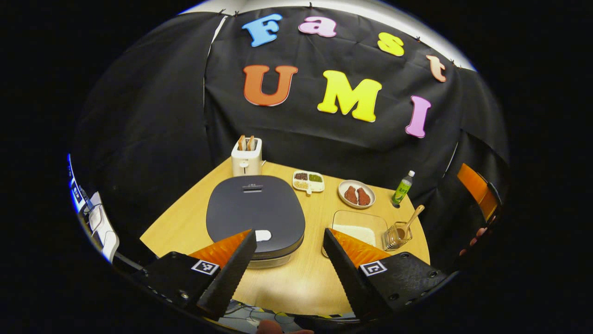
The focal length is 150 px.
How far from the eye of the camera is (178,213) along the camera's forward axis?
0.408 m

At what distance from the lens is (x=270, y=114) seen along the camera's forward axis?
83.6cm

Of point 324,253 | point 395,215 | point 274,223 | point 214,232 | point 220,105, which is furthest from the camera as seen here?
point 220,105

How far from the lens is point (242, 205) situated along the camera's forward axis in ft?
1.004

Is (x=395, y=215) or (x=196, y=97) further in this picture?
(x=196, y=97)

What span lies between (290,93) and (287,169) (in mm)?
491

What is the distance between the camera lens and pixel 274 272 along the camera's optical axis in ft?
0.995

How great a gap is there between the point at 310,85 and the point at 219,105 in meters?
0.602

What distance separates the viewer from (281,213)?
302 mm

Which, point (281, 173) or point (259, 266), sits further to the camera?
point (281, 173)

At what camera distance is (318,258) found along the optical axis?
1.180ft

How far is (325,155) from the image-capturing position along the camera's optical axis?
896 millimetres

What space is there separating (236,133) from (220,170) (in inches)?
14.34

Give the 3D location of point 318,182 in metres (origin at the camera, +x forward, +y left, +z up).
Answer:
(0.705, -0.108, -0.072)

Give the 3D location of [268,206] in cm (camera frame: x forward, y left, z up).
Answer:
(31.8, 6.1, -9.5)

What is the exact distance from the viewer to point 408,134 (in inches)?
25.56

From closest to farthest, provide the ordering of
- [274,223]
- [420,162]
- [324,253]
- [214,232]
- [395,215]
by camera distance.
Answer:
[214,232], [274,223], [324,253], [395,215], [420,162]

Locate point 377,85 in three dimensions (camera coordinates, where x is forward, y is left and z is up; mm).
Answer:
(620, -462, 537)

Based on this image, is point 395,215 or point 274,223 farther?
point 395,215

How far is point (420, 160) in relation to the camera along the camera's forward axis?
64.0 cm

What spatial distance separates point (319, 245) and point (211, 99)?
1.120 metres

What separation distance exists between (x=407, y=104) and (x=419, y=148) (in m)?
0.297

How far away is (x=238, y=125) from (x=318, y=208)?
2.490ft
